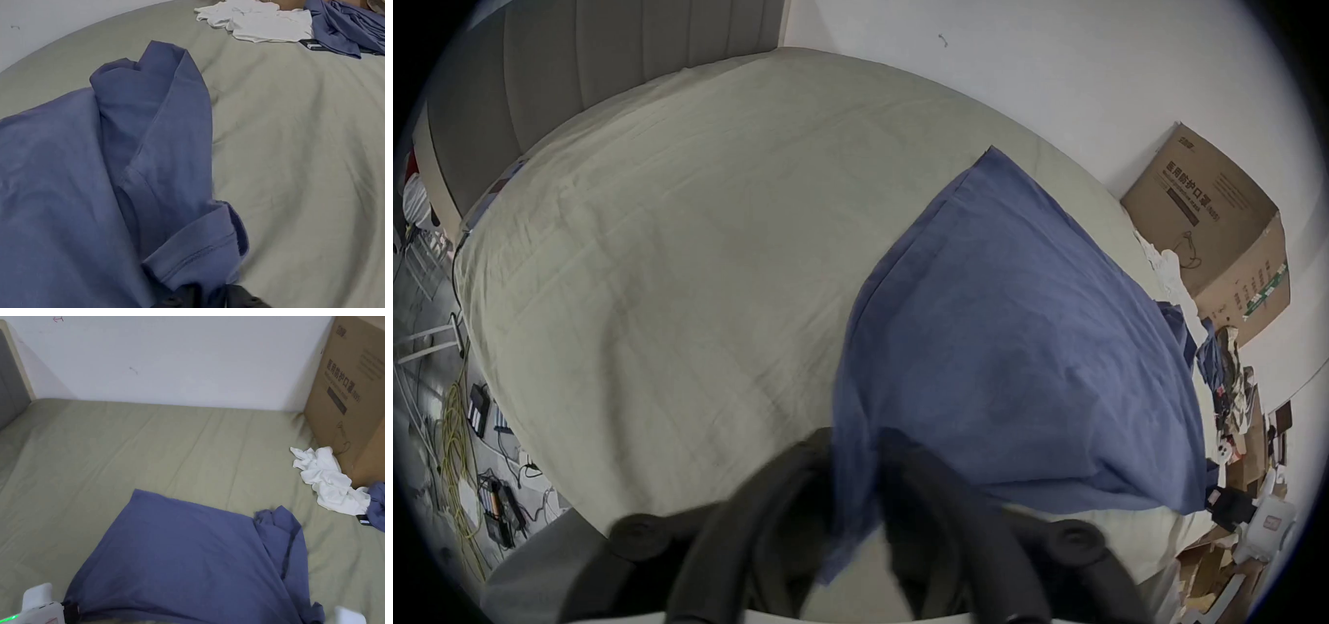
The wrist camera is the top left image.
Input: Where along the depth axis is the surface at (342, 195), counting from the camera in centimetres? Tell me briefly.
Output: The depth is 16.5 cm.
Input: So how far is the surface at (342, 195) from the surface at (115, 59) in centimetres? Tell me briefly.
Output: Approximately 45.5 cm.
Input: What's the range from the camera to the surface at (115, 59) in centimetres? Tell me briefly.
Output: Looks like 43.8 cm.
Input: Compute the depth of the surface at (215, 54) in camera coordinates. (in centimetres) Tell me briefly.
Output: The depth is 36.7 cm.
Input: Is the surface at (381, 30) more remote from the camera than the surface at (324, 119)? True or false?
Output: True.
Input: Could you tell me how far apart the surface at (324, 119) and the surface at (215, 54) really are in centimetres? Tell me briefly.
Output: Looks like 21.6 cm.
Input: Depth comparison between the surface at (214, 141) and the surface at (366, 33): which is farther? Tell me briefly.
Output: The surface at (366, 33), by depth.
